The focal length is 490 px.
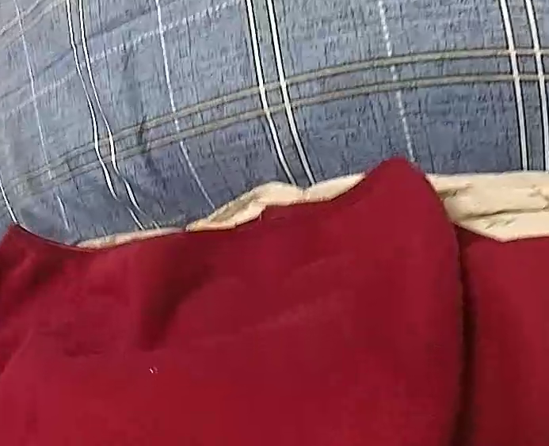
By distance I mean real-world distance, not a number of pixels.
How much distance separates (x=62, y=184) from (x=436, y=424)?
37.9 centimetres

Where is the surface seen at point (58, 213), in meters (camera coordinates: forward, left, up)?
(0.422, 0.200, 0.020)

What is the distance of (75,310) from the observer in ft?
0.949

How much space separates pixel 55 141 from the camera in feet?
1.321

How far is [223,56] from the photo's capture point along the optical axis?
0.327 metres

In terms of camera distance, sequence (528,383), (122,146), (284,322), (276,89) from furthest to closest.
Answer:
(122,146) → (276,89) → (284,322) → (528,383)

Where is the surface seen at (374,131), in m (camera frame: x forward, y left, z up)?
(0.303, -0.060, 0.060)

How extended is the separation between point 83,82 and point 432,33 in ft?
0.884

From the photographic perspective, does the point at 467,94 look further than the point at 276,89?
No

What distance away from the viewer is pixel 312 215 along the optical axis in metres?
0.270

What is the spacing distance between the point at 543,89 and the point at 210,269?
21.8 centimetres

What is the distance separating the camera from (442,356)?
5.97 inches

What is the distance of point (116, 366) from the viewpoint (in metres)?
0.216

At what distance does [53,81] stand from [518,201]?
1.240ft

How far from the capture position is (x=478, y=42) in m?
0.258

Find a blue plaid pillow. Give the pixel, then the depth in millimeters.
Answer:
[447, 13], 262 millimeters

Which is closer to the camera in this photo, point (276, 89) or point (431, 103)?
point (431, 103)

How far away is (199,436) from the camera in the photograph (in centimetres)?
16.6
